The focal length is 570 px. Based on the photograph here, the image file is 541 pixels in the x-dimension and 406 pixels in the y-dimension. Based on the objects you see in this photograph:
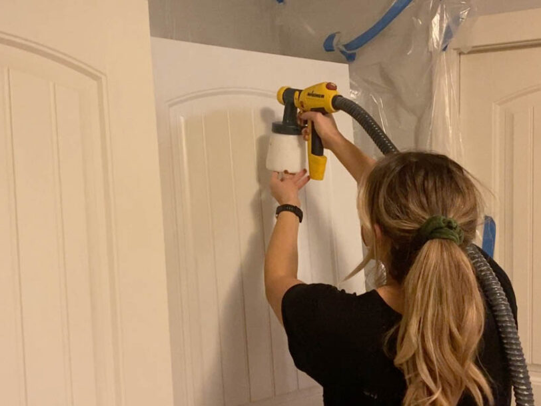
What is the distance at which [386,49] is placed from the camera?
65.8 inches

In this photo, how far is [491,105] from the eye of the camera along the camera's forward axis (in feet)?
5.44

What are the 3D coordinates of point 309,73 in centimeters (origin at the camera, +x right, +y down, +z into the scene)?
(9, -31, 138)

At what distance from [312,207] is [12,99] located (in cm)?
75

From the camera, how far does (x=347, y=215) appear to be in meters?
1.44

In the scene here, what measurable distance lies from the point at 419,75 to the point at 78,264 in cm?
115

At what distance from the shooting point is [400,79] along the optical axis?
65.2 inches

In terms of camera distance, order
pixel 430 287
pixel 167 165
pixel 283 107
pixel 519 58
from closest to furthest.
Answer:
pixel 430 287 < pixel 167 165 < pixel 283 107 < pixel 519 58

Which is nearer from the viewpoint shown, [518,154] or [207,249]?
[207,249]

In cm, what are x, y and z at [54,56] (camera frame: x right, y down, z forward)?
(-31, -21, 81)

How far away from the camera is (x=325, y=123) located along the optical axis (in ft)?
3.92

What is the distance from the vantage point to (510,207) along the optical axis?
1.66 metres

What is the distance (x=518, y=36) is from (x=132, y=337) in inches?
50.7

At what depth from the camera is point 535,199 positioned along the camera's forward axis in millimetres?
1616

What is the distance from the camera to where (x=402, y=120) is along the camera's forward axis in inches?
66.1

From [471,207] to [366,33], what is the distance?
0.88 meters

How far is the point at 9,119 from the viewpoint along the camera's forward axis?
2.52 feet

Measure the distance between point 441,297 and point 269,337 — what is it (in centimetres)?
54

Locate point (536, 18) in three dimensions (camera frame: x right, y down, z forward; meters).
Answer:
(0.71, -0.49, 1.52)

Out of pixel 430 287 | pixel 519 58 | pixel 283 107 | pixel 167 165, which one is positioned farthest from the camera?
pixel 519 58

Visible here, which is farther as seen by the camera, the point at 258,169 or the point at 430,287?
the point at 258,169

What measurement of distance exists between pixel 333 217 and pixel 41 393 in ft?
2.65

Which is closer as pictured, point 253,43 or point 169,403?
point 169,403
